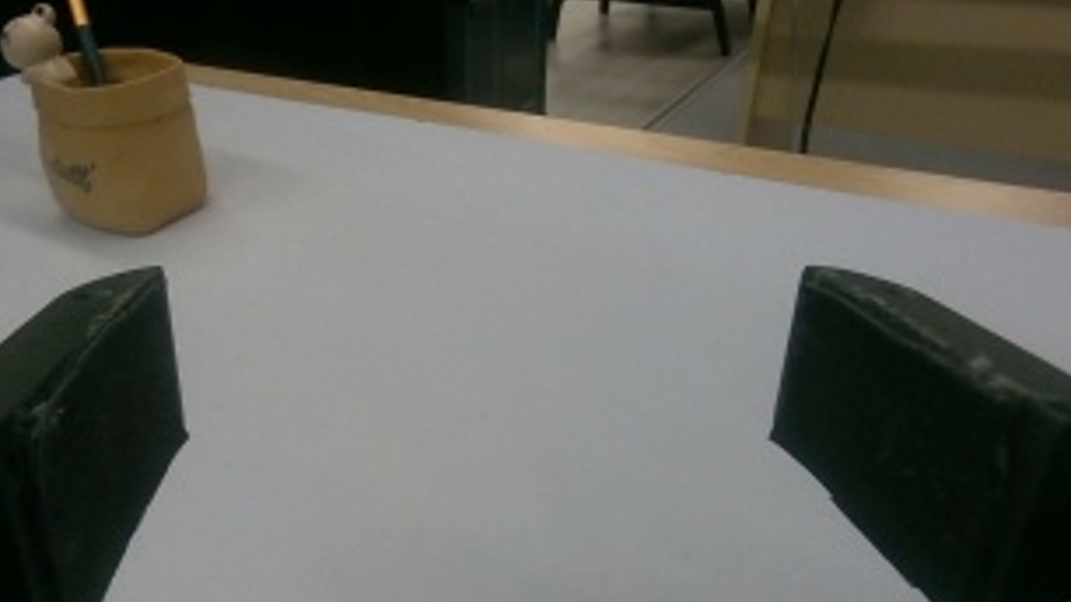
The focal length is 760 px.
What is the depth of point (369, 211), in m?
0.402
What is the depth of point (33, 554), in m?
0.070
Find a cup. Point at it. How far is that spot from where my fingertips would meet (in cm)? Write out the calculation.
Where the fingertips would meet: at (486, 373), depth ≈ 11.2 cm
Cup: at (120, 138), depth ≈ 36.2 cm
Forward = object depth - fingertip depth = 36.2 - 11.2 = 25.0 cm
Right of the fingertips ≈ -15.5 cm
Down from the fingertips ≈ -9.7 cm
Straight-line distance = sqrt(forward^2 + right^2 + down^2) = sqrt(25.0^2 + (-15.5)^2 + (-9.7)^2) = 31.0 cm
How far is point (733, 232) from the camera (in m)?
0.363
